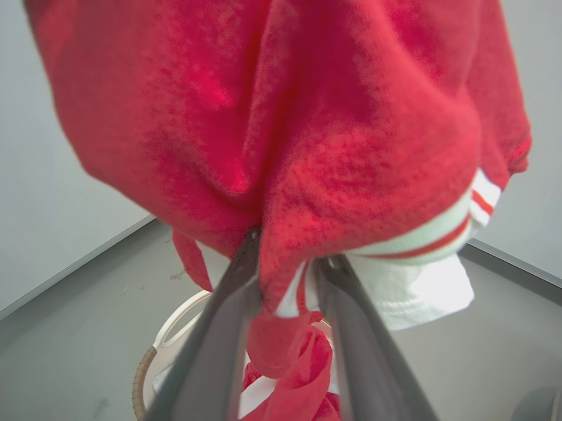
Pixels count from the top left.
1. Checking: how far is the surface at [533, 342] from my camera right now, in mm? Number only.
523
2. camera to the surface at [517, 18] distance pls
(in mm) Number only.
374
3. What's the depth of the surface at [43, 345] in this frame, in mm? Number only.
505
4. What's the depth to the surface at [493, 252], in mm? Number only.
574
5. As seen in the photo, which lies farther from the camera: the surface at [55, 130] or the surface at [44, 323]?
surface at [44, 323]
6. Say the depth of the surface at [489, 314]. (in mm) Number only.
562
